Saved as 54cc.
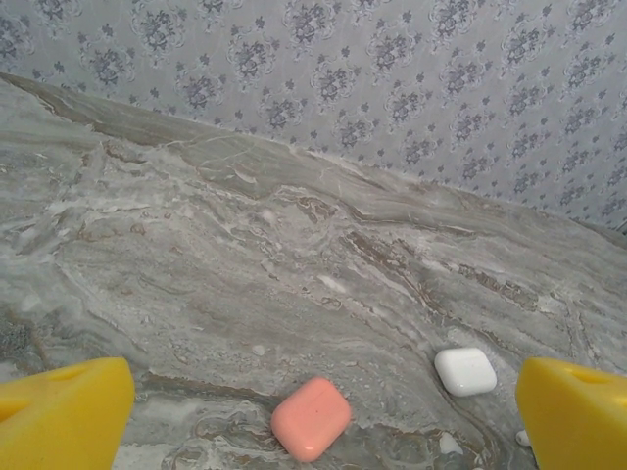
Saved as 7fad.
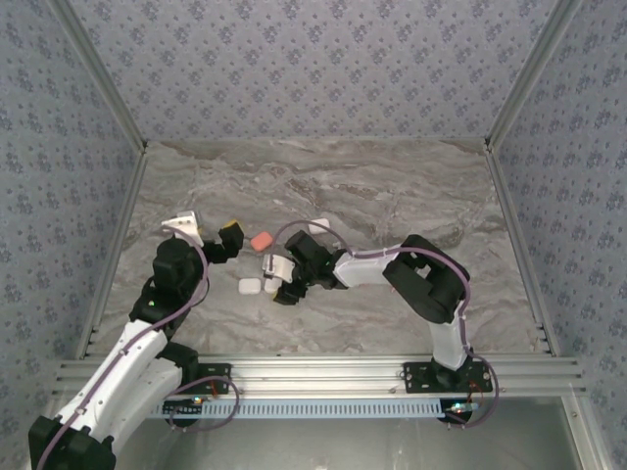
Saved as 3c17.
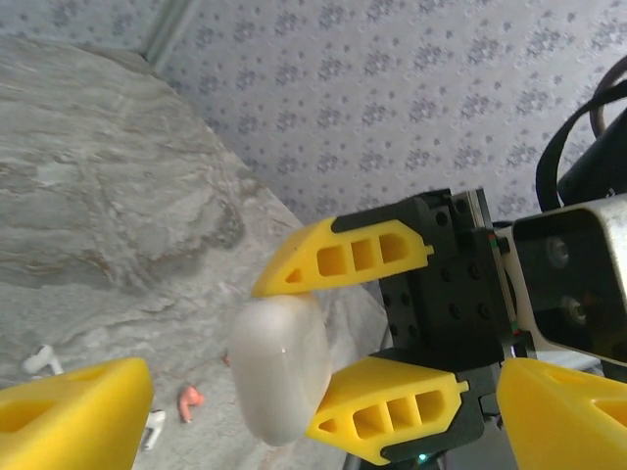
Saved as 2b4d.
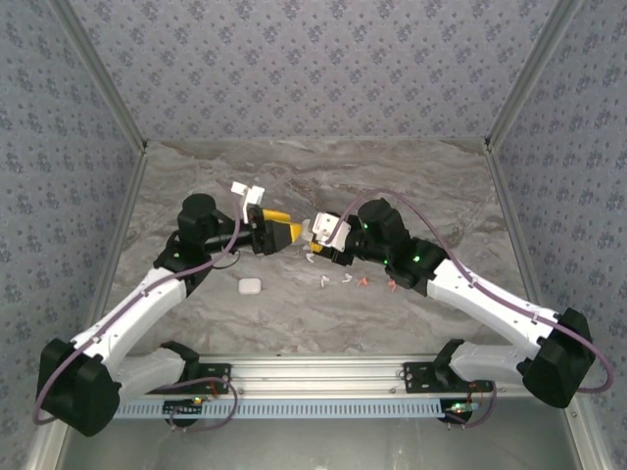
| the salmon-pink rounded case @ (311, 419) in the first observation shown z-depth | 27.8 cm |
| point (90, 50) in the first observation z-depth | 48.0 cm |
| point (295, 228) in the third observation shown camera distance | 71.8 cm |
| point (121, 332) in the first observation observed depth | 29.6 cm |
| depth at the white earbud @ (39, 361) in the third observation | 30.2 cm |
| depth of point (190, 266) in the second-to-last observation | 48.0 cm |
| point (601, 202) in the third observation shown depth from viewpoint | 10.2 cm |
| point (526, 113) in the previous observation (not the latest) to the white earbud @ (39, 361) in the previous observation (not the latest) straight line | 72.5 cm |
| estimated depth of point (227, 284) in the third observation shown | 50.5 cm |
